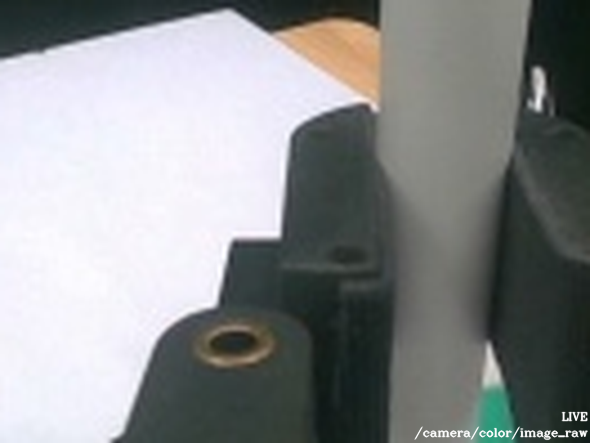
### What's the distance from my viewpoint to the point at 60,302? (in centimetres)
The point at 60,302 sits about 36.0 centimeters away.

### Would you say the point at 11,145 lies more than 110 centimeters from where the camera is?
no

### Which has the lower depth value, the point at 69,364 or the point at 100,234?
The closer one is the point at 69,364.

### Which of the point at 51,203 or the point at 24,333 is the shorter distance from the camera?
The point at 24,333 is nearer.

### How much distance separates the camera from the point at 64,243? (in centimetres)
Approximately 38.7 centimeters.

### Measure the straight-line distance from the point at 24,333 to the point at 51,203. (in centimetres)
I'd say 7.7 centimeters.

